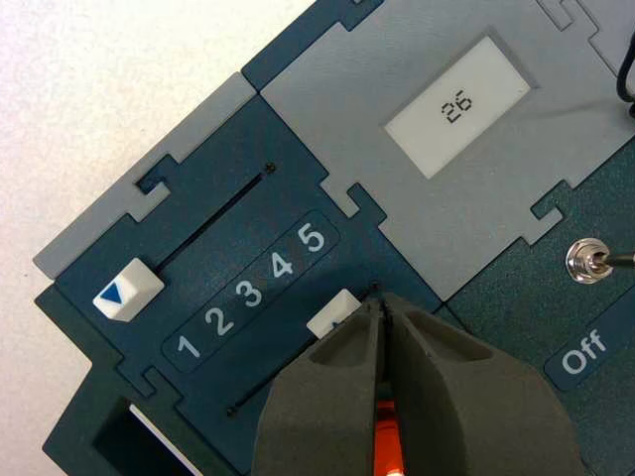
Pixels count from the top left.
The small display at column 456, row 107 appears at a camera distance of 14.8 centimetres.
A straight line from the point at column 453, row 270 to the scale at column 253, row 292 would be 7.2 centimetres long.
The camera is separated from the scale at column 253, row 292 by 15.6 centimetres.
